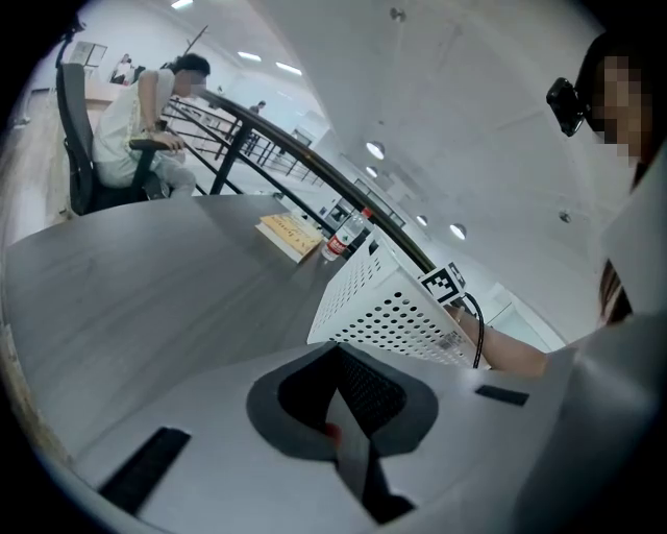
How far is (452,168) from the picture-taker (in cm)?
305.5

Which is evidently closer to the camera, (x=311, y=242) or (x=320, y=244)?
(x=311, y=242)

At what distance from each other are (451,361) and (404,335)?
0.132 meters

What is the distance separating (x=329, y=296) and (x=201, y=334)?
0.235 m

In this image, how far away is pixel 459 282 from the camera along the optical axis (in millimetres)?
240

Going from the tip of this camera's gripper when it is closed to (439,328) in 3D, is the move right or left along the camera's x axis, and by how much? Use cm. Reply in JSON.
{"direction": "right", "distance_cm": 13.8}

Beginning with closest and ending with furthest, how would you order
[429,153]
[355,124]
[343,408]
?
[343,408] → [429,153] → [355,124]

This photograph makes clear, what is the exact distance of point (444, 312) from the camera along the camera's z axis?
0.177 meters

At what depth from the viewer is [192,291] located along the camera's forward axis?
185mm

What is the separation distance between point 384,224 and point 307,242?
0.400 metres

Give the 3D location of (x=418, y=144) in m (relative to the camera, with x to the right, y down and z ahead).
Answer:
(2.142, -3.163, 3.236)

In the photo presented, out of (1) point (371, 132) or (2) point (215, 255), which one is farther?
(1) point (371, 132)

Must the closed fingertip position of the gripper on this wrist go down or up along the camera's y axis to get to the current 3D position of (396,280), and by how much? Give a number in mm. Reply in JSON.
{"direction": "up", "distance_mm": 37}

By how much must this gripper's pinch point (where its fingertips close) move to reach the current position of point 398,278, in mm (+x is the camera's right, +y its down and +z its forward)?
(62, -38, 60)

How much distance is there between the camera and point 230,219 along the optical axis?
0.353 metres

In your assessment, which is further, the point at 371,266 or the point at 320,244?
the point at 320,244

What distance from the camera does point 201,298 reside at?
0.190m

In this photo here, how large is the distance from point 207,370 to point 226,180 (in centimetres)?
103.1

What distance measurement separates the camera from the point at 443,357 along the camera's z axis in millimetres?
219

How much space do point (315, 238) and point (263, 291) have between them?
31.9cm

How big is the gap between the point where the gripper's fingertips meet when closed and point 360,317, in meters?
0.101

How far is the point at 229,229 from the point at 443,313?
0.443 m

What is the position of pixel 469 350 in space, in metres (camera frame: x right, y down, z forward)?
(0.229, 0.147, 0.203)

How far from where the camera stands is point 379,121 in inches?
128.07

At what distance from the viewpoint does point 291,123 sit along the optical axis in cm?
383.3

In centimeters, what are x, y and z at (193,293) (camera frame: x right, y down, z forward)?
(-21.2, 4.2, 18.5)

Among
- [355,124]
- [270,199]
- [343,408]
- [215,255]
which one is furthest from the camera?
[355,124]
